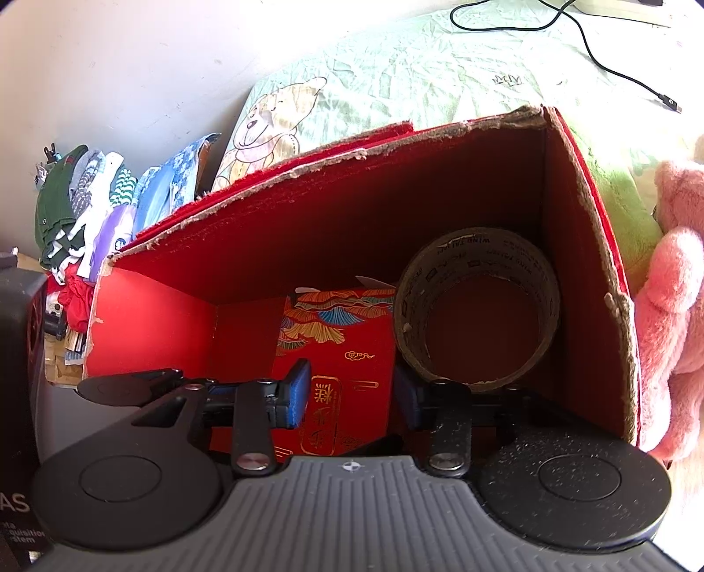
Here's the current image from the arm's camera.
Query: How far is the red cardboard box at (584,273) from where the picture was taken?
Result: Roughly 8.1 centimeters.
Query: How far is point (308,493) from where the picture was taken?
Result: Roughly 4.8 centimeters.
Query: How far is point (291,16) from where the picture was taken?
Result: Roughly 36.4 centimeters.
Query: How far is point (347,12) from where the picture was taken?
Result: Roughly 36.1 centimeters.
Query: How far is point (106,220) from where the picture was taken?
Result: Roughly 45.5 centimeters.
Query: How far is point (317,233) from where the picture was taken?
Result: Roughly 16.7 centimeters.
